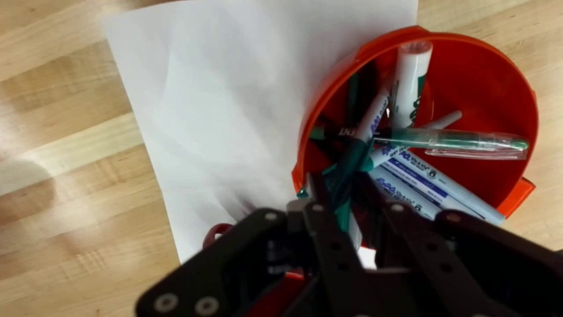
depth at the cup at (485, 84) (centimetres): 19.6
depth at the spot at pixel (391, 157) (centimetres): 19.6
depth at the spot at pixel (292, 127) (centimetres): 26.1
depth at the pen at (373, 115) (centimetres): 18.8
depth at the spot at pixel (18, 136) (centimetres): 25.2
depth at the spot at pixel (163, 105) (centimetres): 24.7
